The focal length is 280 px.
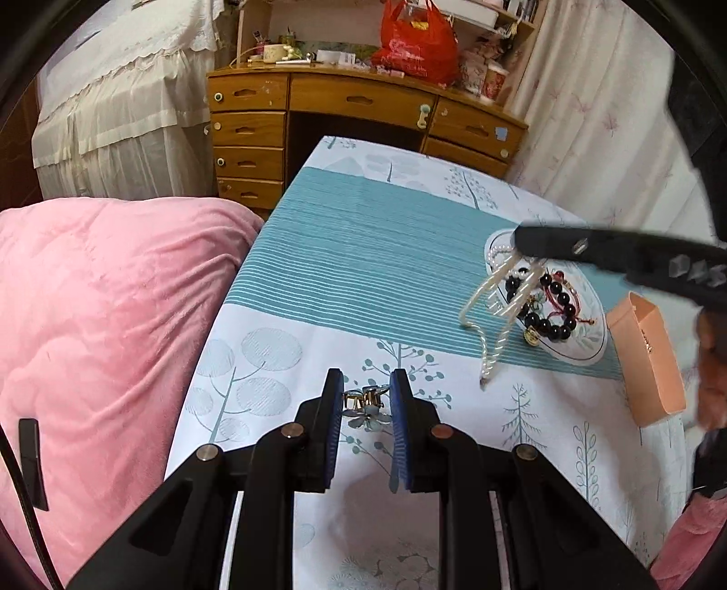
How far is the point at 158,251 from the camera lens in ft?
1.20

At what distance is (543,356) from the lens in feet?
0.71

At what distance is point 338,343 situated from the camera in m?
0.20

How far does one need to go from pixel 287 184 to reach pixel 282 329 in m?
1.02

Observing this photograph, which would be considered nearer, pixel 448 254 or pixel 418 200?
pixel 448 254

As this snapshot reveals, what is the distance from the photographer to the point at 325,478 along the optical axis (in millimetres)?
64

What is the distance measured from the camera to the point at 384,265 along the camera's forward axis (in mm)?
248

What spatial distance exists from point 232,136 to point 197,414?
107.5 cm

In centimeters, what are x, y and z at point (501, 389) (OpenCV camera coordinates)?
(10.9, 6.4, 19.3)

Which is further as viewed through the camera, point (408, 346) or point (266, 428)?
point (408, 346)

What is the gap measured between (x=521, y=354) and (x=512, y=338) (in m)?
0.02

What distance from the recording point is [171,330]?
32.6cm

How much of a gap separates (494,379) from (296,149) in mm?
1086

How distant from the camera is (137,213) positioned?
0.41 metres

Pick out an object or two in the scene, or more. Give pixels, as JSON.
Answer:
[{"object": "long pearl necklace", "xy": [493, 309]}, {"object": "peach paper box", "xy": [648, 359]}]

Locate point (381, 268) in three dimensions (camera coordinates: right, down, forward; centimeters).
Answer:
(1.7, -3.4, 24.3)

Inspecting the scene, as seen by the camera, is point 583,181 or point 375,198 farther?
point 583,181

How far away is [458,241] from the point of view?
290 millimetres
